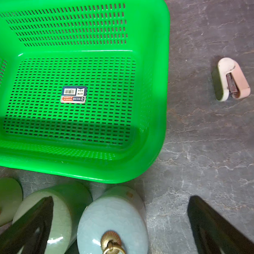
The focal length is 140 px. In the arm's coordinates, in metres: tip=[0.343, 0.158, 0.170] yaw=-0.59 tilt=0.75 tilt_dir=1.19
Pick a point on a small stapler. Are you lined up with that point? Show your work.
Small stapler: at (230, 78)
Going straight down, the gripper lands at: (135, 182)
Offset right in the picture ~ 0.161 m
Offset up in the picture ~ 0.158 m
Picture right, in the arm's axes = (cos(yaw), sin(yaw)) = (cos(-0.59), sin(-0.59)) = (0.831, -0.556)
Picture up, in the arm's axes = (-sin(yaw), cos(yaw)) = (0.556, 0.831)
Move = offset right * picture right + offset up * picture up = 0.161 * (0.831, -0.556) + 0.158 * (0.556, 0.831) = (0.222, 0.042) m
Goal = tip + move = (0.343, 0.158) + (0.222, 0.042) = (0.565, 0.200) m
Length of the move = sqrt(0.222**2 + 0.042**2) = 0.226 m
Lined up (within 0.02 m)? 0.226 >= 0.02, so no
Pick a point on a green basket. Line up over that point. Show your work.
Green basket: at (159, 88)
Going straight down, the gripper lands at: (135, 182)
Offset right in the picture ~ 0.038 m
Offset up in the picture ~ 0.111 m
Picture right, in the arm's axes = (cos(yaw), sin(yaw)) = (cos(-0.59), sin(-0.59)) = (0.831, -0.556)
Picture up, in the arm's axes = (-sin(yaw), cos(yaw)) = (0.556, 0.831)
Move = offset right * picture right + offset up * picture up = 0.038 * (0.831, -0.556) + 0.111 * (0.556, 0.831) = (0.093, 0.071) m
Goal = tip + move = (0.343, 0.158) + (0.093, 0.071) = (0.436, 0.229) m
Length of the move = sqrt(0.093**2 + 0.071**2) = 0.117 m
Lined up to begin with (within 0.02 m)? 0.117 >= 0.02, so no
